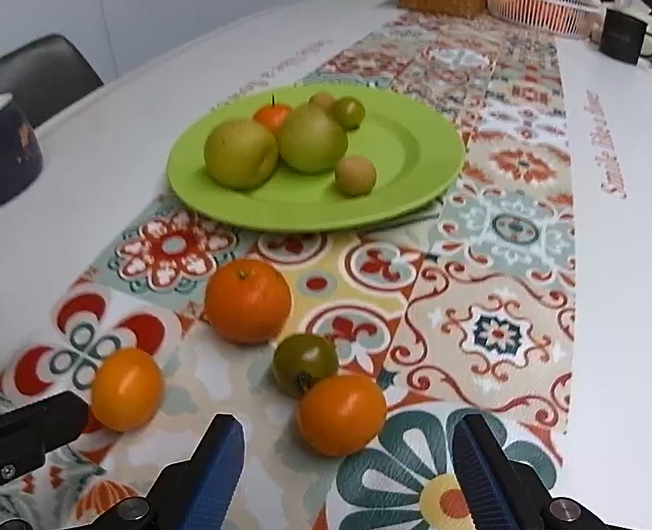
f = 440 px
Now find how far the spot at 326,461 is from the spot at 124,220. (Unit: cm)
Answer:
22.6 cm
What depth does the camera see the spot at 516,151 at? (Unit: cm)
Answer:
34.7 cm
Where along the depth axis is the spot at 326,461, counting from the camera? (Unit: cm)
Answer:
17.0 cm
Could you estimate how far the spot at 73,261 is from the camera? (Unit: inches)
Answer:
10.7 in
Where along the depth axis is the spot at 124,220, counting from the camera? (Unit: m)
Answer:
0.298 m
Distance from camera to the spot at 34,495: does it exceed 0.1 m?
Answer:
Yes
